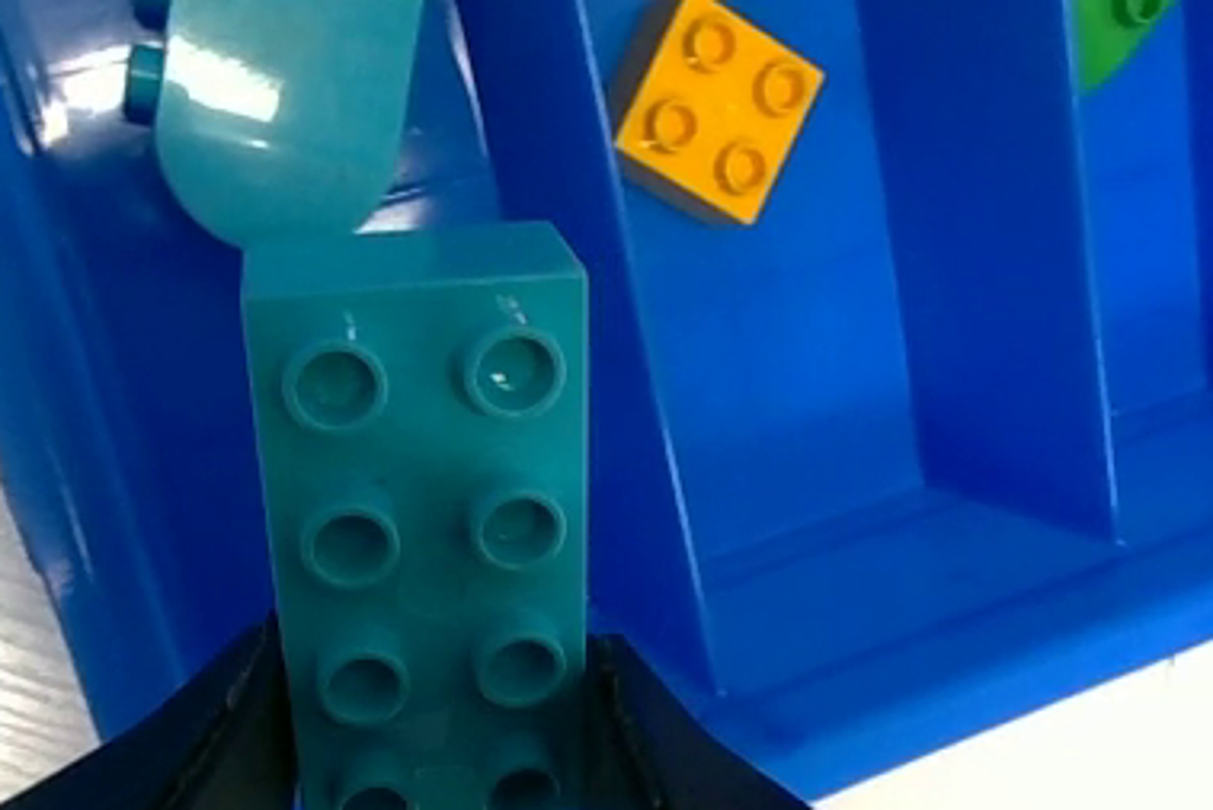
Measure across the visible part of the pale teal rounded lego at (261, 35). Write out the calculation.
Physical size ≈ 3.8 cm
Edge pixels: (165, 24), (413, 53)
Size in the image = √((413 − 165)² + (53 − 24)²) = 250 px
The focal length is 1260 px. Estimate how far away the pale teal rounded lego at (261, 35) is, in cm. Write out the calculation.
Distance from the camera = focal length × physical size ÷ size in the image = 1260 × 3.8 ÷ 250 = 19.2 cm
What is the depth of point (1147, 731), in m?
0.324
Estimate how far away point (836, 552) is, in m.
0.254
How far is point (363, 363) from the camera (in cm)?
11.6
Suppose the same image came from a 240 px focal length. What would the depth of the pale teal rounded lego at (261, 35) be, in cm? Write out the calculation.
Distance from the camera = focal length × physical size ÷ size in the image = 240 × 3.8 ÷ 250 = 3.6 cm
